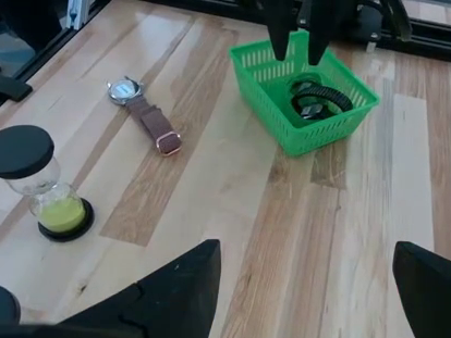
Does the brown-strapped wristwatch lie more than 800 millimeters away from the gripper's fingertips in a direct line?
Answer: No.
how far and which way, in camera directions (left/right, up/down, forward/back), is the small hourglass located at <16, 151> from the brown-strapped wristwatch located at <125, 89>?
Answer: Left: 0 millimeters, down: 97 millimeters, back: 181 millimeters.
